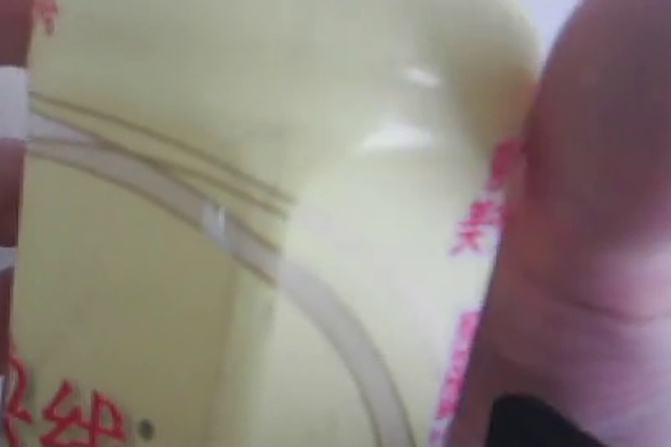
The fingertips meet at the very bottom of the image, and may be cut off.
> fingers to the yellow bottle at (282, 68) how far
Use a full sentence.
The distance separating the yellow bottle at (282, 68) from the fingertips is 2.5 inches.
